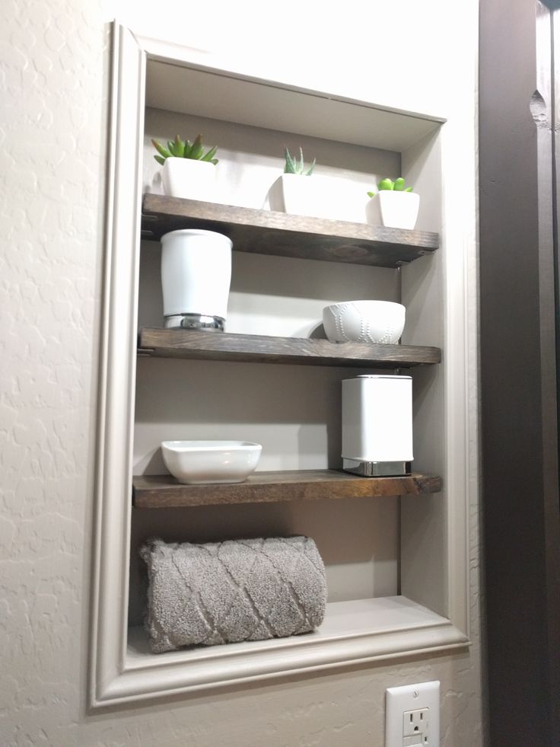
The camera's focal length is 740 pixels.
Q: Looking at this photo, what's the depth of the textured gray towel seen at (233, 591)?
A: 87.0 centimeters.
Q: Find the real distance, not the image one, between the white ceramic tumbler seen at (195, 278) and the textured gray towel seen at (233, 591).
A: 37.1 centimeters.
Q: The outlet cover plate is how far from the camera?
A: 93.6 centimeters.
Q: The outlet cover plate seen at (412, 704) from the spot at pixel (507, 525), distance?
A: 25.4 centimeters.
